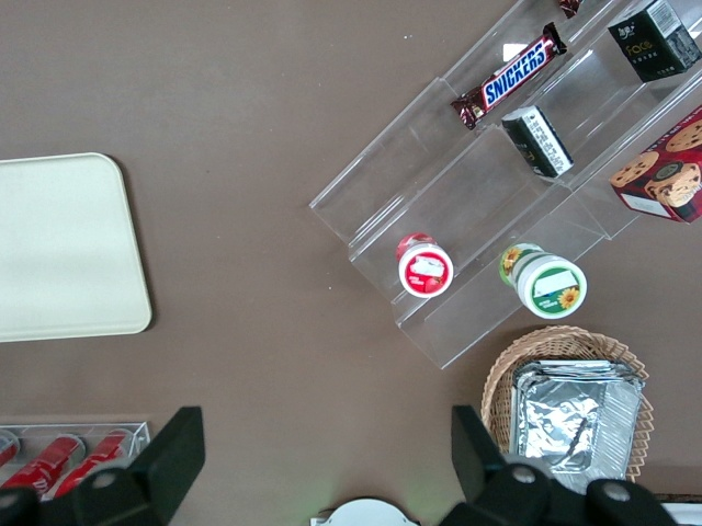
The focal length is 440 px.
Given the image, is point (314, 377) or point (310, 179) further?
point (314, 377)

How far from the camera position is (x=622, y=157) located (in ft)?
1.746

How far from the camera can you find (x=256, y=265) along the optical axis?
1.975ft

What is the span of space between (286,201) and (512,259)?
297 mm

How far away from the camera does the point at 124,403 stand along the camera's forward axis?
26.40 inches

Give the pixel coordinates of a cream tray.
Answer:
(68, 247)

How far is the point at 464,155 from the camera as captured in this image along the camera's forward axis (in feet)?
1.788

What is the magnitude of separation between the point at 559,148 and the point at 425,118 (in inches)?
7.20

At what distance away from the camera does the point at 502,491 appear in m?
0.095

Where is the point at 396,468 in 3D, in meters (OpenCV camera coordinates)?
(0.061, 0.327, 0.683)

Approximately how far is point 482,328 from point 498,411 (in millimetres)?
152

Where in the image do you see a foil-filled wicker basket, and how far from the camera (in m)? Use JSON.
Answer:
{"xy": [570, 400], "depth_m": 0.587}

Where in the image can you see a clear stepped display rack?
(494, 185)

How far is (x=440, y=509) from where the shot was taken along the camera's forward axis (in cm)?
73.9

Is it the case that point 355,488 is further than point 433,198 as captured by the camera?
Yes

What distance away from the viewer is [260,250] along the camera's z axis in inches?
23.49

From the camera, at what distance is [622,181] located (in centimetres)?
45.1

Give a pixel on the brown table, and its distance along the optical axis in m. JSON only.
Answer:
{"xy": [252, 132], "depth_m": 0.555}

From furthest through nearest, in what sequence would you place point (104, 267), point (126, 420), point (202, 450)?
point (126, 420) > point (104, 267) > point (202, 450)

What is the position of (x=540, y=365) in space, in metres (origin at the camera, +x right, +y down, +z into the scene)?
(0.245, 0.142, 0.586)

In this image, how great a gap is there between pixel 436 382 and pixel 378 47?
46.3 cm
